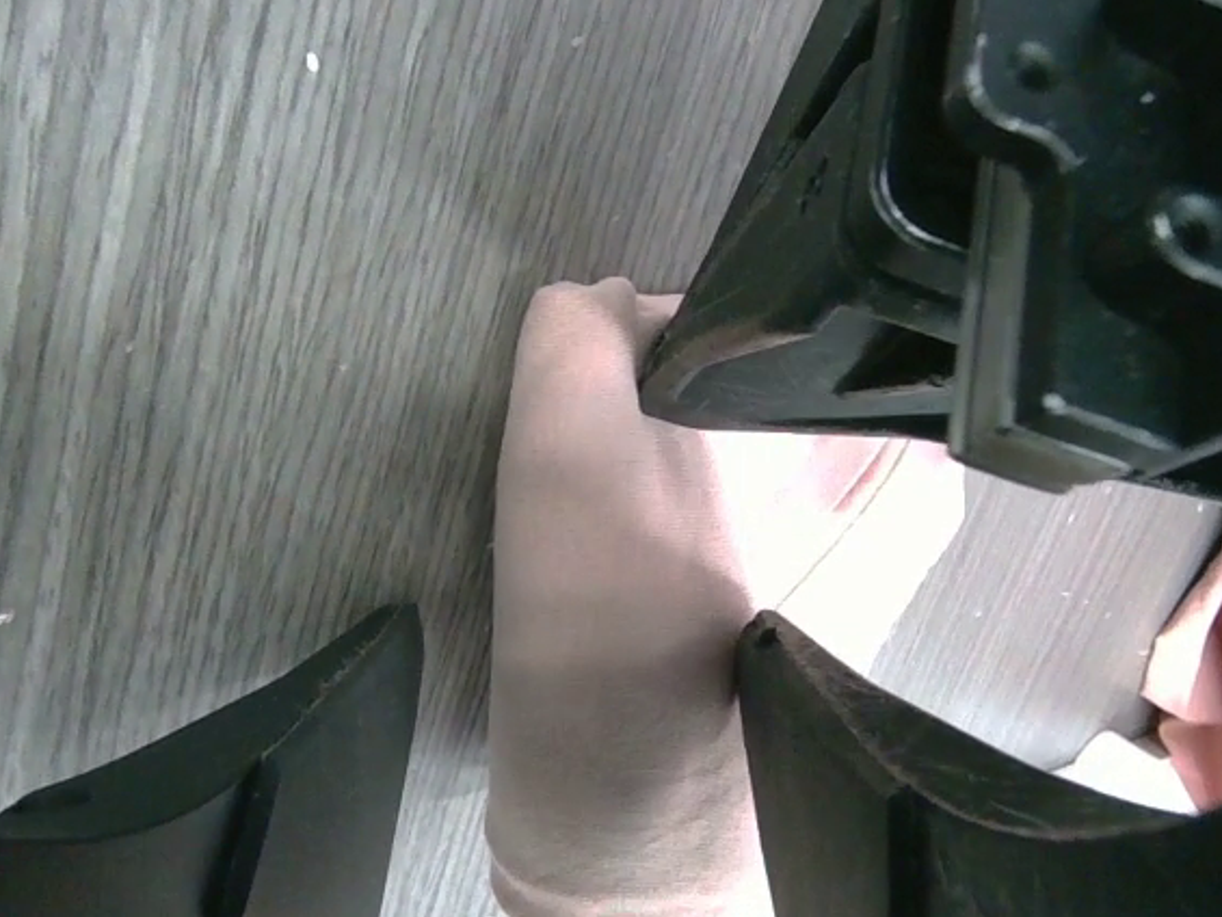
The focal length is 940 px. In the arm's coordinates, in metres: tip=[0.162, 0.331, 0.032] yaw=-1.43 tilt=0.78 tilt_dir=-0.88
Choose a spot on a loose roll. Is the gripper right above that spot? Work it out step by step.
Loose roll: at (615, 693)
Spot straight below the gripper: (571, 622)
Gap right in the picture ≈ -0.002 m
Gap up in the picture ≈ -0.005 m
Picture right, in the arm's axes = (cos(yaw), sin(yaw)) = (cos(-1.43), sin(-1.43)) = (0.140, -0.990)
Picture up, in the arm's axes = (-sin(yaw), cos(yaw)) = (0.990, 0.140)
Move = gap right * picture right + gap up * picture up = -0.002 * (0.140, -0.990) + (-0.005) * (0.990, 0.140) = (-0.005, 0.001) m
Target = tip + move = (0.162, 0.331) + (-0.005, 0.001) = (0.157, 0.332) m
Length of the move = sqrt((-0.005)^2 + 0.001^2) = 0.005 m
Lined up (within 0.02 m)? 0.005 < 0.02, so yes
